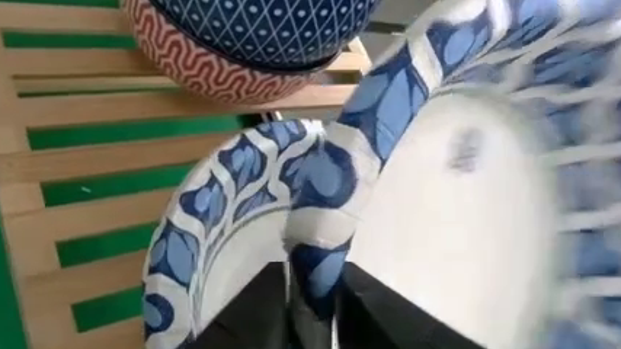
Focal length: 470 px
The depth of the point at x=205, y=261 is 17 centimeters.
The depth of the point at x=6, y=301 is 30 centimeters.
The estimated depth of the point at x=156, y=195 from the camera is 22 centimeters.
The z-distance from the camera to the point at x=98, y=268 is 19 centimeters.
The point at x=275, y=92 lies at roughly 22 centimeters from the camera.
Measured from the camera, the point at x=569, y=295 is 18 centimeters away.
